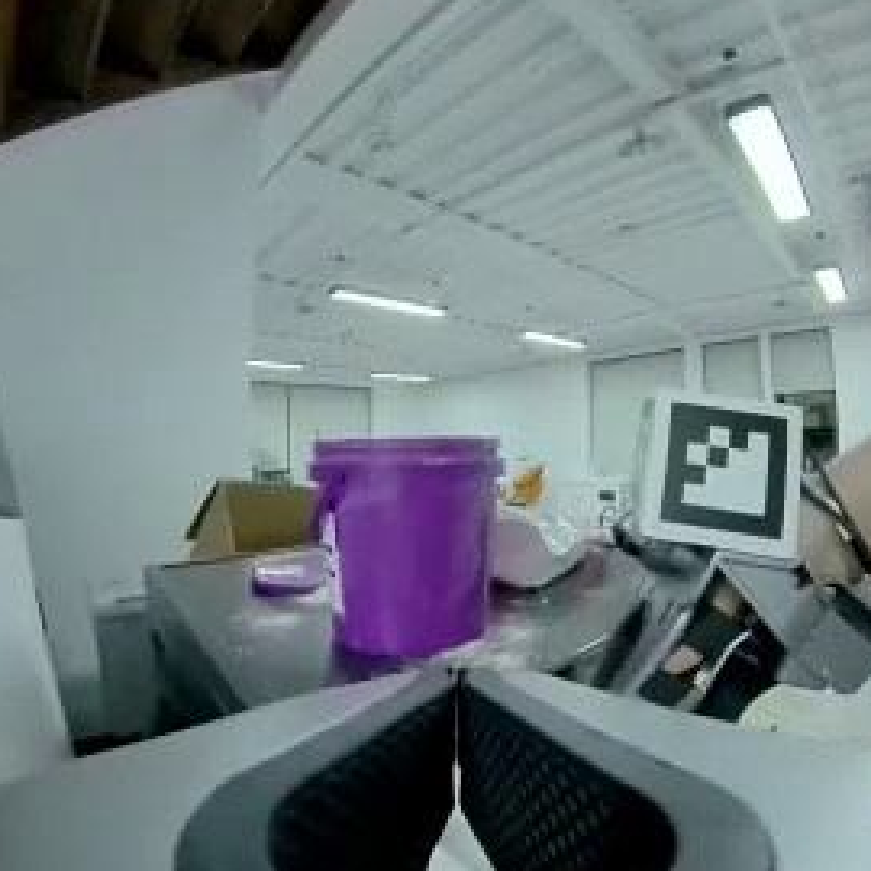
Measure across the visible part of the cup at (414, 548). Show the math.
Real span ≈ 11.7 cm
Opposite edges: (335, 551), (487, 547)
Span in pixels = √((487 − 335)² + (551 − 547)²) = 152 px
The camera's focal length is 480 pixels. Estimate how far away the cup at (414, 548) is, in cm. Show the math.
Distance from the camera = focal length × real span / span in pixels = 480 × 11.7 / 152 = 36.9 cm
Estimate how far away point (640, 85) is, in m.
1.650
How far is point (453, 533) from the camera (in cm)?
36.0
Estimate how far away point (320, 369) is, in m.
5.046
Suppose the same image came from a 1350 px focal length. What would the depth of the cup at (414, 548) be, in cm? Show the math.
Distance from the camera = focal length × real span / span in pixels = 1350 × 11.7 / 152 = 103.9 cm
